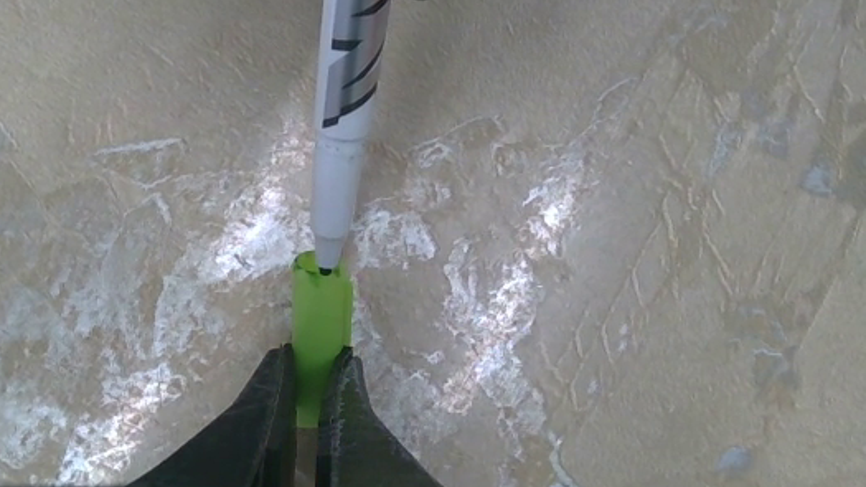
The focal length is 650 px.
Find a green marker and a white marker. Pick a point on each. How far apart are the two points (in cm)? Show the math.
Green marker: pixel (322, 330), depth ≈ 13.7 cm
White marker: pixel (355, 0), depth ≈ 9.2 cm
Offset in the image plane ≈ 5.2 cm
Depth offset = 13.7 - 9.2 = 4.5 cm
Distance = √(offset in the image plane² + depth offset²) = √(5.2² + 4.5²) = 6.9 cm
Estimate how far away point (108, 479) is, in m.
0.154
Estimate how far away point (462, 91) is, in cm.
16.2
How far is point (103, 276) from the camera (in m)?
0.156
